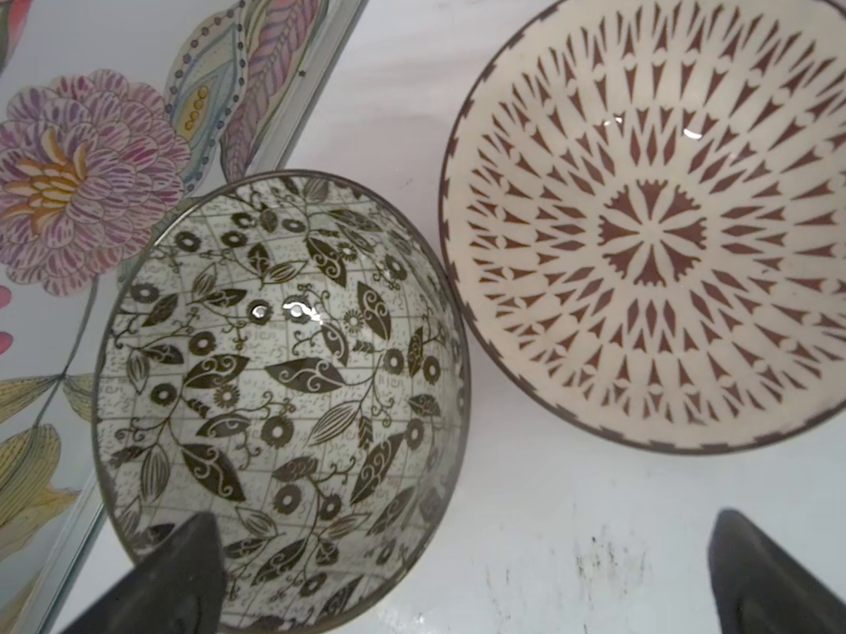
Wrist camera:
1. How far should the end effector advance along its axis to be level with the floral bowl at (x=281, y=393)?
The floral bowl at (x=281, y=393) is 0.084 m ahead.
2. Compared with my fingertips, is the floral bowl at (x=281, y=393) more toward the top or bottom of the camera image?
The floral bowl at (x=281, y=393) is closer to the top edge than the fingertips.
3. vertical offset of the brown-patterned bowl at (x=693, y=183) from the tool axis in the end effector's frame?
Roughly 0.034 m up.
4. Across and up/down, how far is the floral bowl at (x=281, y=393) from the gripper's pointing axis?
Shift 0.069 m to the left and 0.040 m down.
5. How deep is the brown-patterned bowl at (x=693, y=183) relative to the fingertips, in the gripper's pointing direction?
Estimated 0.092 m.
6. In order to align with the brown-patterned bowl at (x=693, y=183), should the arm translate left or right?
The answer is right.
